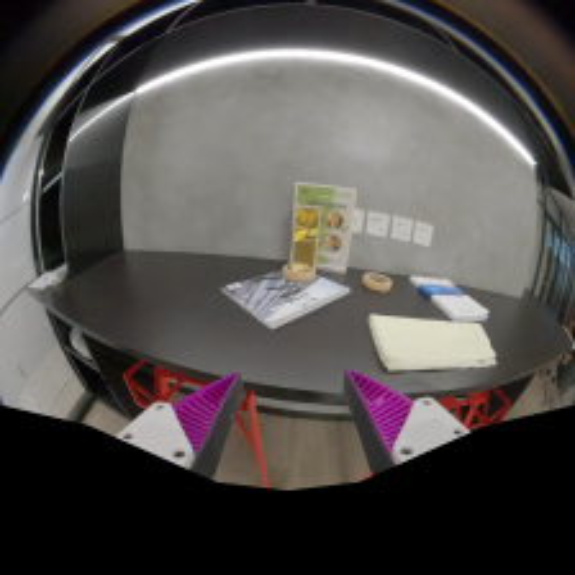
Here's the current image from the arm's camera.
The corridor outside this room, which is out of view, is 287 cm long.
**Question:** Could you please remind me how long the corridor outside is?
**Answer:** It is 287 cm long.

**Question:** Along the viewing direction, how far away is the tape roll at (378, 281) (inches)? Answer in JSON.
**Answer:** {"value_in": 29.4}

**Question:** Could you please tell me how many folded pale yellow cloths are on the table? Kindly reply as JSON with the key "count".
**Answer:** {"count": 1}

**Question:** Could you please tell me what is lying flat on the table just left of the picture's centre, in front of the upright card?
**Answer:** It is a magazine or booklet with a grey and white patterned cover.

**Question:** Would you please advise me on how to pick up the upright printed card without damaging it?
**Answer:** Please grip it gently by its side edges and lift it straight up, so that it doesn't bend or knock over what is in front of it.

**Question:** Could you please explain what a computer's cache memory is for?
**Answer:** Cache memory keeps frequently used data close to the processor so that it can be reached more quickly.

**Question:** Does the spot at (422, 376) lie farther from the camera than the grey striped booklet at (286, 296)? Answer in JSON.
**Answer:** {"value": false}

